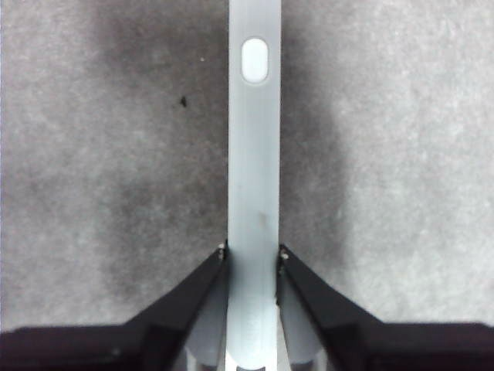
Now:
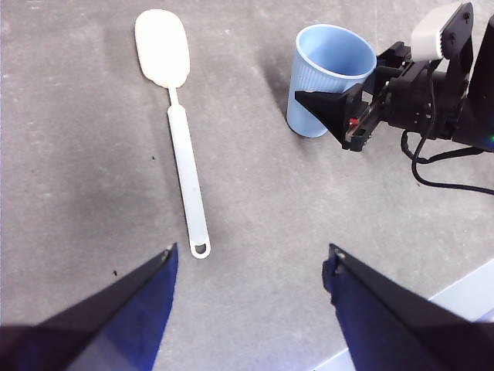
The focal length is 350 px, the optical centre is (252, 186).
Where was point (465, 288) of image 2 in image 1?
out of view
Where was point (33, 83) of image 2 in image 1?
out of view
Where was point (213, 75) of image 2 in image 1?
out of view
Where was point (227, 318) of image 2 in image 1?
out of view
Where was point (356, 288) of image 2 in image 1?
on the gripper
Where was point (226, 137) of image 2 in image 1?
[385, 58]
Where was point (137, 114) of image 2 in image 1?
out of view
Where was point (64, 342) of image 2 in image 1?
on the gripper
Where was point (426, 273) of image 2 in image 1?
out of view
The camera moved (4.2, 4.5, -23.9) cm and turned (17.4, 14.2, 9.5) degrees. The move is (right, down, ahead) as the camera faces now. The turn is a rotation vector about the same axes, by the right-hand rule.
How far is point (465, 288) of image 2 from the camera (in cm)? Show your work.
Same point in image 1: out of view, so can't triangulate
Depth by eye ≈ 43.2 cm
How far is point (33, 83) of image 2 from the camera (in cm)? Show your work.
Same point in image 1: out of view, so can't triangulate
Depth by eye ≈ 36.3 cm
